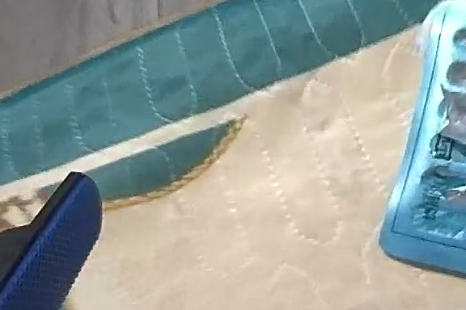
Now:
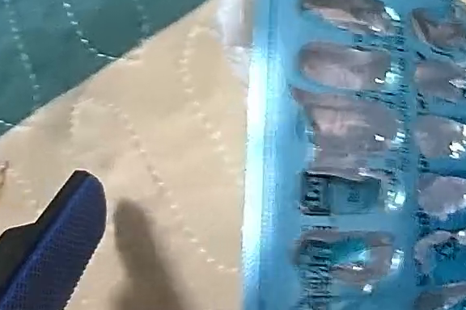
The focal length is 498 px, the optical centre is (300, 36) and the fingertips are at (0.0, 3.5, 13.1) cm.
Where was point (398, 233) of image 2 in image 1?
out of view
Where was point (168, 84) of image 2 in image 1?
[374, 79]
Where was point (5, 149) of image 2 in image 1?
[247, 106]
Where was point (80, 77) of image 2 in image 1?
[313, 65]
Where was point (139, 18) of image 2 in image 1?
[359, 33]
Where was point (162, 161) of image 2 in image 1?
[362, 128]
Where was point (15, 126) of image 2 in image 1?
[258, 91]
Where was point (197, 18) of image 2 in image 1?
[399, 39]
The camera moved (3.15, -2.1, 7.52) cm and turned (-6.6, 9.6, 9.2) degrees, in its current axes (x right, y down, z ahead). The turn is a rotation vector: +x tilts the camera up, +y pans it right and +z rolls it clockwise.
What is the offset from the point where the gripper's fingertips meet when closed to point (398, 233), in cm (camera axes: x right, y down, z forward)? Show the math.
In image 1: out of view, so can't triangulate
Depth by eye ~ 9.6 cm
Right of the camera ~ 2.1 cm
Down from the camera ~ 4.1 cm
Offset = (right, down, depth) - fingertips = (2.1, 4.1, 9.6) - (0.0, 3.5, 13.1) = (2.1, 0.6, -3.5) cm
Is that point where the fingertips would close? maybe
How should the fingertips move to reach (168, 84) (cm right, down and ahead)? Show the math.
In image 1: (374, 79)
Lens distortion: small
Corrected for the turn = (374, 79) rotated by (6.6, -9.6, -9.2) degrees = (291, 16)
Disparity in x = 291 - 168 = 123 px
Pixels from centre = 291 - 300 = -9 px
Depth = (focal length * move right - pixels from centre * move ahead) / disparity = (498 * 3.15 - (-9) * 7.52) / 123 = (1568.7 - (-67.68)) / 123 = 1636.38 / 123 = 13.3 cm
Right of the camera = (x - centre x) * depth / focal length = (168 - 300) * 13.3 / 498 = -3.5 cm
Down from the camera = (y - centre y) * depth / focal length = (84 - 36) * 13.3 / 498 = 1.3 cm
Offset = (right, down, depth) - fingertips = (-3.5, 1.3, 13.3) - (0.0, 3.5, 13.1) = (-3.5, -2.2, 0.2) cm
Is that point where the fingertips would close? no
